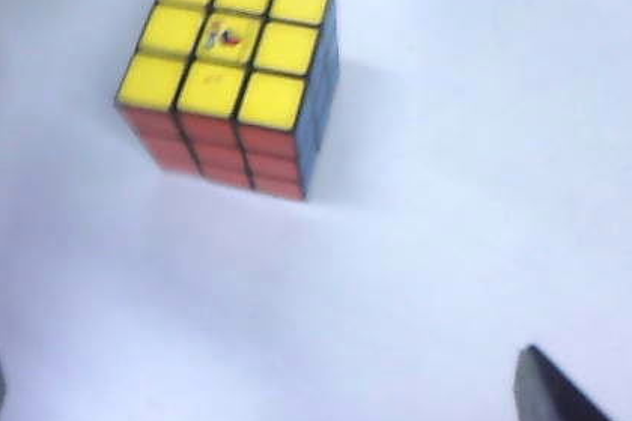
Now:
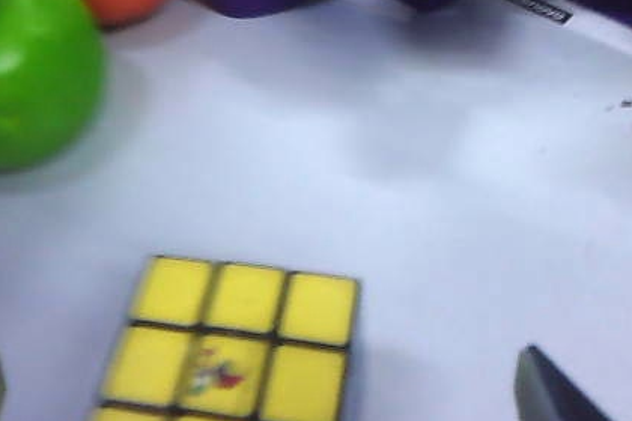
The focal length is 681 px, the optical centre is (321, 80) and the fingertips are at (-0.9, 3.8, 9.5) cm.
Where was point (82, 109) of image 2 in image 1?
out of view
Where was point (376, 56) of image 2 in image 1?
out of view
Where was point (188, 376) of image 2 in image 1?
[201, 37]
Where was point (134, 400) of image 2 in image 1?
[163, 50]
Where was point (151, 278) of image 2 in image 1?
out of view
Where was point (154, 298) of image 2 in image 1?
out of view
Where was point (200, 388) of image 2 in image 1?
[211, 45]
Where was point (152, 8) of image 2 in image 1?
out of view
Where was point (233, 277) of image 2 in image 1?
out of view
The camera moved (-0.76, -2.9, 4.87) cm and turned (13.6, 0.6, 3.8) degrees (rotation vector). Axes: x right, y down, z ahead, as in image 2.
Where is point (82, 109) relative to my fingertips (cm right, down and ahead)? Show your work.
In image 1: out of view, so can't triangulate
Depth by eye ≈ 26.7 cm
Right of the camera = (x - centre x) · depth / focal length = (82 - 321) · 26.7 / 681 = -9.4 cm
Down from the camera = (y - centre y) · depth / focal length = (109 - 80) · 26.7 / 681 = 1.1 cm
From the fingertips = (right, down, depth) - fingertips = (-9.4, 1.1, 26.7) - (-0.9, 3.8, 9.5) = (-8.5, -2.7, 17.2) cm
Between the fingers? no
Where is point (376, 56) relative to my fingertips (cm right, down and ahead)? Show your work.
In image 1: out of view, so can't triangulate
Depth by eye ≈ 30.7 cm
Right of the camera = (x - centre x) · depth / focal length = (376 - 321) · 30.7 / 681 = 2.5 cm
Down from the camera = (y - centre y) · depth / focal length = (56 - 80) · 30.7 / 681 = -1.1 cm
From the fingertips = (right, down, depth) - fingertips = (2.5, -1.1, 30.7) - (-0.9, 3.8, 9.5) = (3.4, -4.9, 21.2) cm
Between the fingers? no
